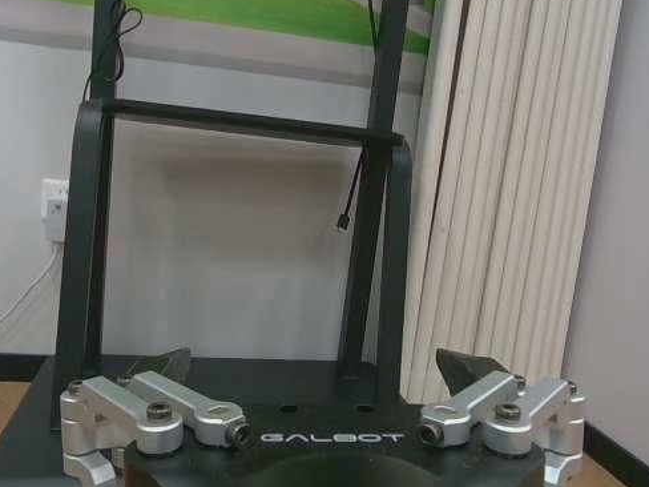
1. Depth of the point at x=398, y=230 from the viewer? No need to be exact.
about 0.91 m
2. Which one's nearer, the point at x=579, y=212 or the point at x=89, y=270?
the point at x=89, y=270
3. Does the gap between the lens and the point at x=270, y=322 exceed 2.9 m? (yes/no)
no
